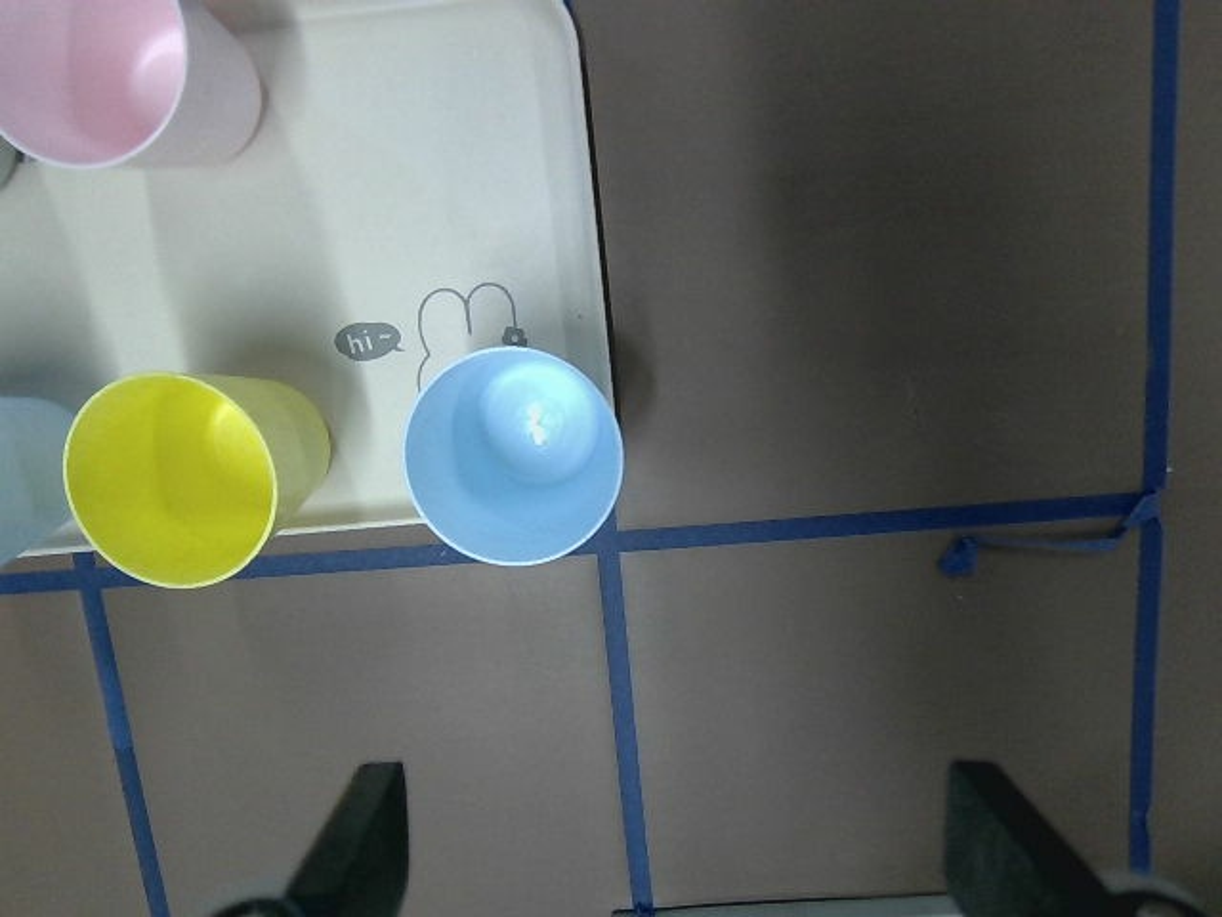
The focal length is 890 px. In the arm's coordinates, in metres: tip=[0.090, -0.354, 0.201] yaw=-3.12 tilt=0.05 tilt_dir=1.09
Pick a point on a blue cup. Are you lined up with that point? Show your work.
Blue cup: pixel (516, 447)
Where the gripper would land: (660, 507)
Offset right in the image ≈ -0.062 m
Offset up in the image ≈ 0.028 m
Image right, in the arm's axes = (cos(yaw), sin(yaw)) = (cos(-3.12), sin(-3.12)) = (-1.000, -0.022)
Image up, in the arm's axes = (-sin(yaw), cos(yaw)) = (0.022, -1.000)
Move = offset right × image right + offset up × image up = -0.062 × (-1.000, -0.022) + 0.028 × (0.022, -1.000) = (0.063, -0.027) m
Target = tip + move = (0.090, -0.354) + (0.063, -0.027) = (0.153, -0.381) m
Distance to move = √(0.063² + (-0.027)²) = 0.069 m
Lined up (within 0.02 m)? 0.069 ≥ 0.02, so no
